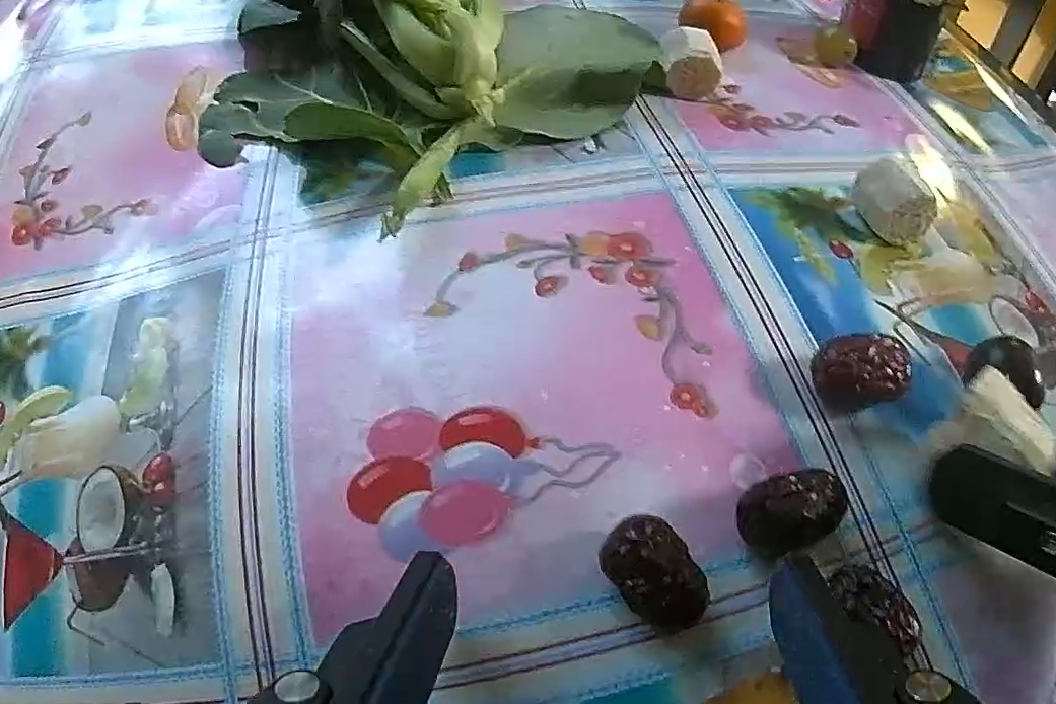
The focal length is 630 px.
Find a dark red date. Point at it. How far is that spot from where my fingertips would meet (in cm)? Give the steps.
Where the fingertips would meet: at (611, 562), depth: about 13.1 cm
Dark red date: at (653, 587), depth: about 11.5 cm
Ahead = object depth - fingertip depth = 11.5 - 13.1 = -1.6 cm
Right of the fingertips: about 0.8 cm
Down from the fingertips: about 0.1 cm
Straight-line distance = sqrt(ahead^2 + right^2 + down^2) = sqrt((-1.6)^2 + 0.8^2 + 0.1^2) = 1.8 cm
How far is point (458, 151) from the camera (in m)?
0.19
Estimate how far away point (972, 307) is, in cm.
18.3
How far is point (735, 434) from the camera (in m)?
0.15
